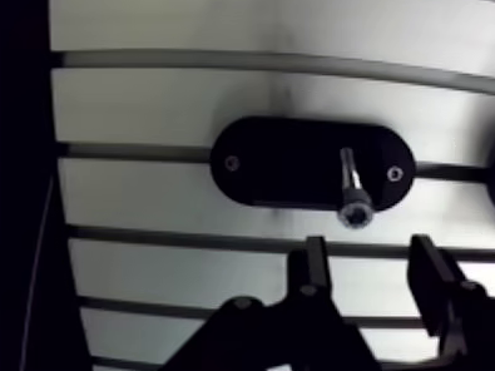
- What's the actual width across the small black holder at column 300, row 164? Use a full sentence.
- For the small black holder at column 300, row 164, the width is 4.4 cm.
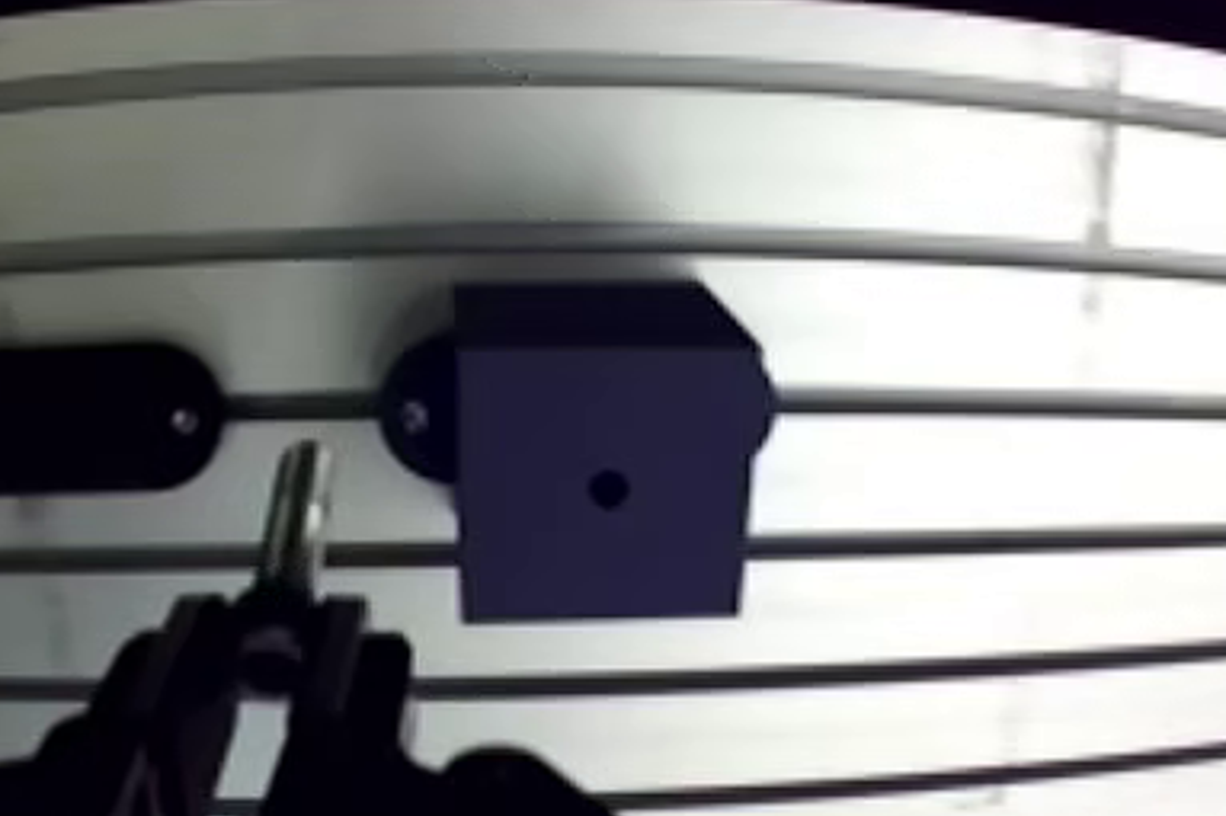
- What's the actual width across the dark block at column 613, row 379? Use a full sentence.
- For the dark block at column 613, row 379, the width is 7.4 cm.
